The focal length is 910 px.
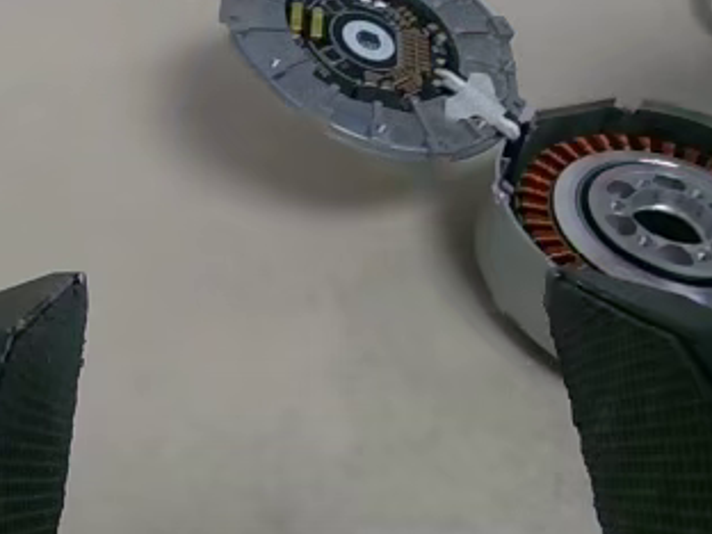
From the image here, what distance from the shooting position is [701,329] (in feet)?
0.271

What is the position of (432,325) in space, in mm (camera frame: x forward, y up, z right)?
(223, -14, 18)

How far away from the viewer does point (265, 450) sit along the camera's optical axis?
19.2cm

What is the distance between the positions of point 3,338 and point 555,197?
0.175 m

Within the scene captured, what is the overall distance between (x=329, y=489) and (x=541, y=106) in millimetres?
147

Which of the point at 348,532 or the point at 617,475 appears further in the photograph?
the point at 348,532

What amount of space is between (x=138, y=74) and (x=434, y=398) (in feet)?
0.434

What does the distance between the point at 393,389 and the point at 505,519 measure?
1.44 inches

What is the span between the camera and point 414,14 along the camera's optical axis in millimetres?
258

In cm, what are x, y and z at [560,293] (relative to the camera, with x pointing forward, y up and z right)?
(10.7, -0.3, 2.3)

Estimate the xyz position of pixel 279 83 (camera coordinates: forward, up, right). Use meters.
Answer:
(0.223, 0.046, -0.019)

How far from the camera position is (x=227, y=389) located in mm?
200

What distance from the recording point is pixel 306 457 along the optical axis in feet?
0.632

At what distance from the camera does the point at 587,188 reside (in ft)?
0.766

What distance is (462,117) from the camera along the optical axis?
0.778 feet

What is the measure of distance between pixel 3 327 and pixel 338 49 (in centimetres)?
17.8

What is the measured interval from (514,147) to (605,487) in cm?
15.2

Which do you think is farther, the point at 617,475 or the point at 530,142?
the point at 530,142

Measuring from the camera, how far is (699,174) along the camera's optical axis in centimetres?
24.4

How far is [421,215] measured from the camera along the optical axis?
247 mm
